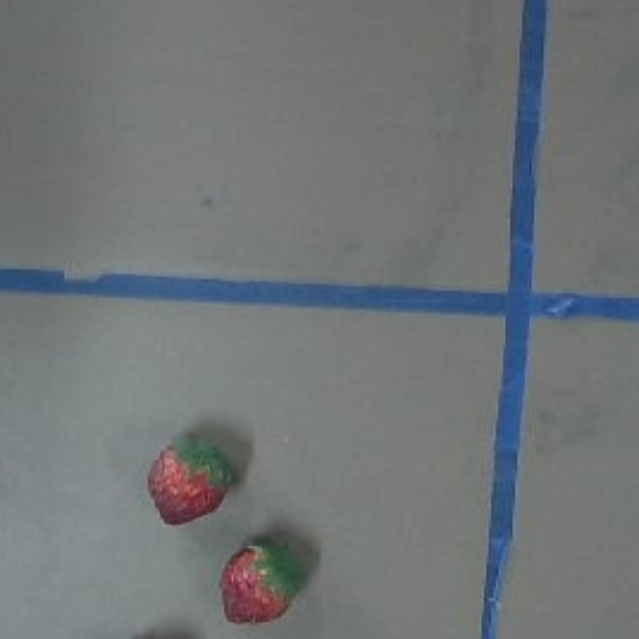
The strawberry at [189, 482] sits 0.44 meters from the camera.
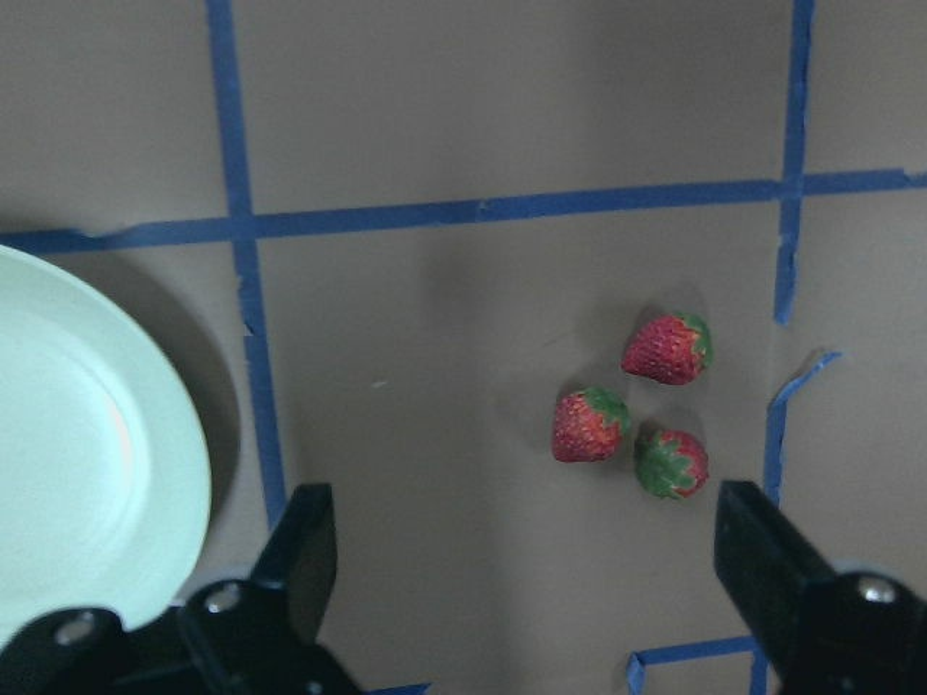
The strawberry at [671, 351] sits 0.28 meters from the camera.
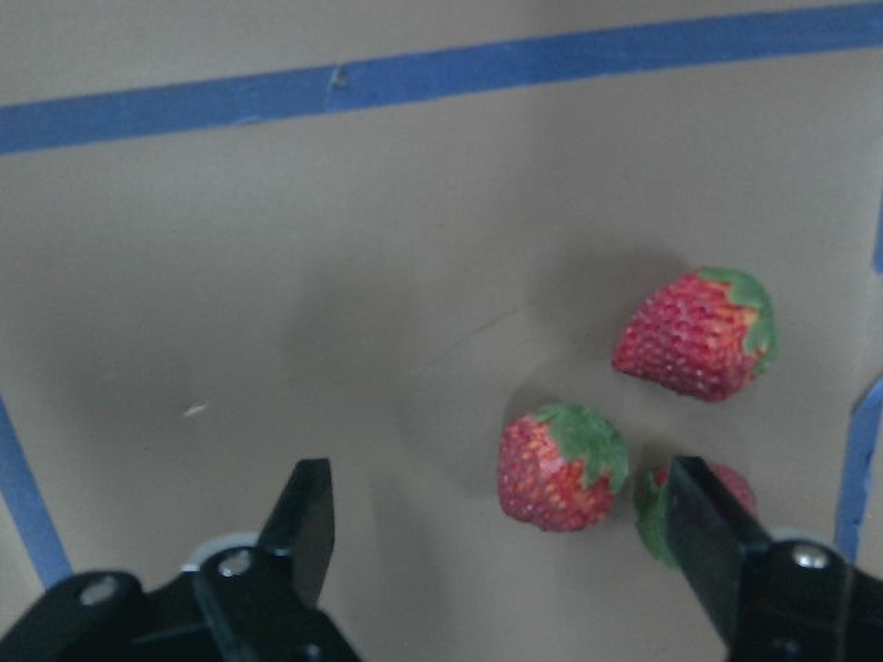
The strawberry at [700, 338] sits 0.14 meters from the camera.
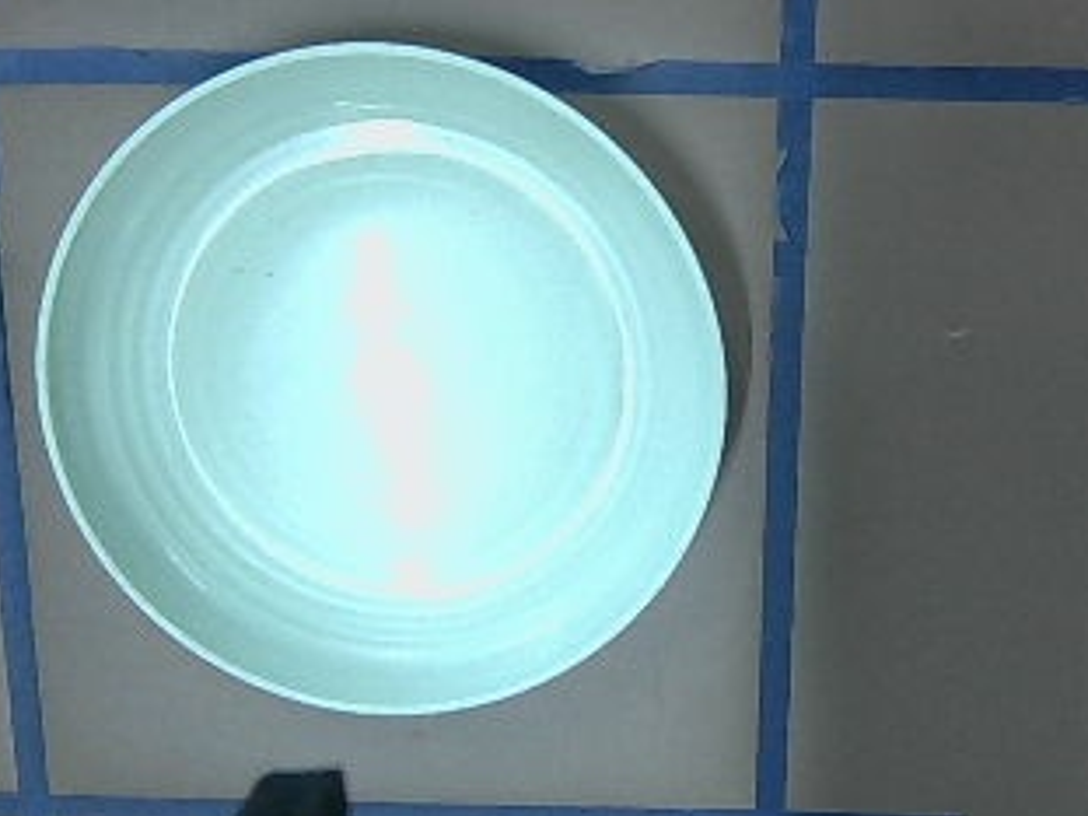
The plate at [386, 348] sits 0.48 meters from the camera.
